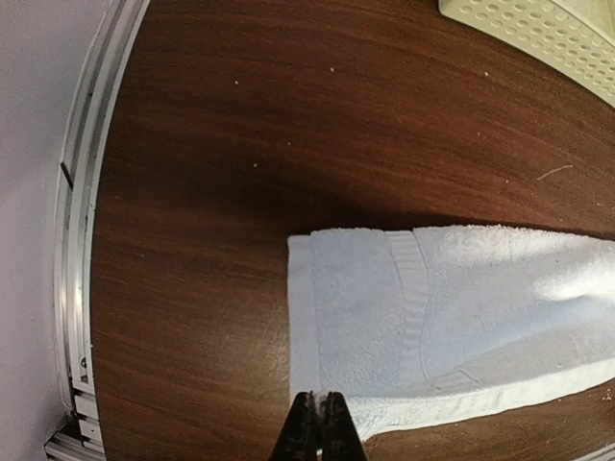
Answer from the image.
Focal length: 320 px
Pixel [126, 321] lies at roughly 20.5 centimeters from the camera.
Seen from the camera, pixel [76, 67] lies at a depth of 20.9 centimeters.
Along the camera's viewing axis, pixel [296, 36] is 19.8 centimeters out.
